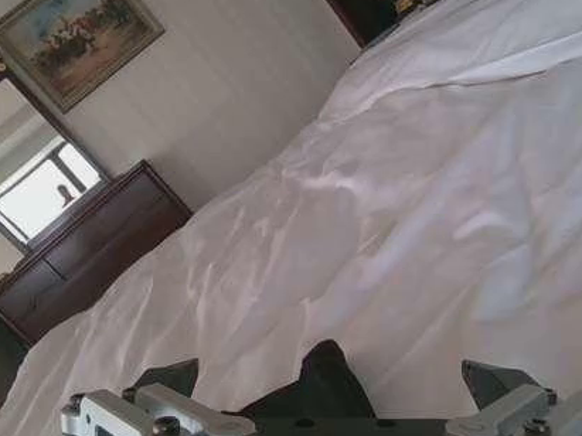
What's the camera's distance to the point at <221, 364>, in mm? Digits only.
552
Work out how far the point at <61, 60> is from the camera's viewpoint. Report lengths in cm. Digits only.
336.5
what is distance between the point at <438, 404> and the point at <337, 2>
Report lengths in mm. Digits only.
3569
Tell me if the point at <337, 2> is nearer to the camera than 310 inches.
yep
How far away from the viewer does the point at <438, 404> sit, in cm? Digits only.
31.4
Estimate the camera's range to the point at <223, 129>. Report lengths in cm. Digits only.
361.7
